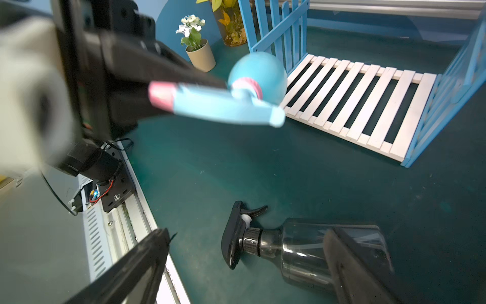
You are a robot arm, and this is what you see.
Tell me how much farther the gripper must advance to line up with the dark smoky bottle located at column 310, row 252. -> 5.8 cm.
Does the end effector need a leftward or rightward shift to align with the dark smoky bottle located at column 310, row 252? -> Right.
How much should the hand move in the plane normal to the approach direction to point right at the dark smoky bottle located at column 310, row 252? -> 7.4 cm right; 9.9 cm down.
